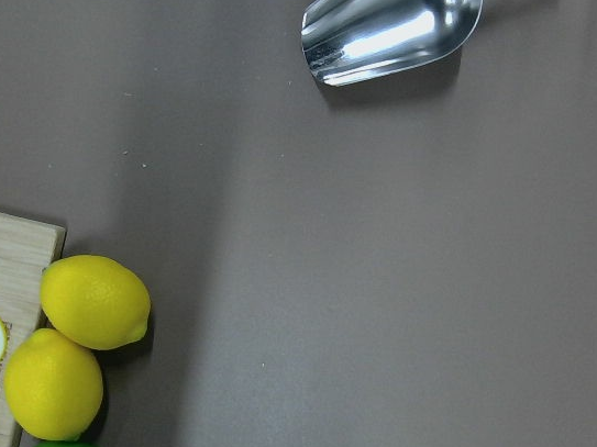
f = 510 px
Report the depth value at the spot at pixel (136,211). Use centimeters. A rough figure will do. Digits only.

44

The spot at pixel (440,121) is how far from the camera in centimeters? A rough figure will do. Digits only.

44

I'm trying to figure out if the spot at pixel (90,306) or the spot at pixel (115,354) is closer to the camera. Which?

spot at pixel (90,306)

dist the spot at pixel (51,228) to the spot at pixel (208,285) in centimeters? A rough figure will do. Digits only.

14

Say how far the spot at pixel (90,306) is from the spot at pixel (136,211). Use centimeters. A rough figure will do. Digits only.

9

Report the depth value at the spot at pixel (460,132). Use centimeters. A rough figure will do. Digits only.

44

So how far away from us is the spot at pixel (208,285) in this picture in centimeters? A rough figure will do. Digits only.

44

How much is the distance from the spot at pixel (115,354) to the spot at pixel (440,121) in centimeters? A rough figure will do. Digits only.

34

